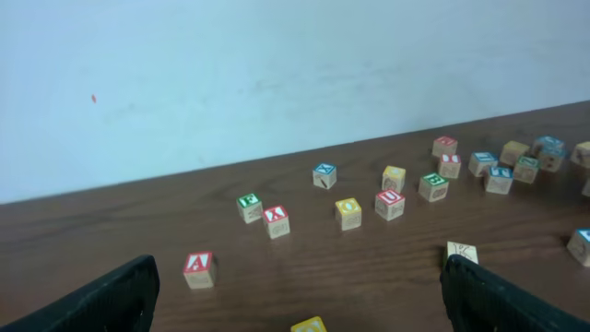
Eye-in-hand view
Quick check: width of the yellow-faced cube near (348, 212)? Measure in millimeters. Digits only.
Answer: 33
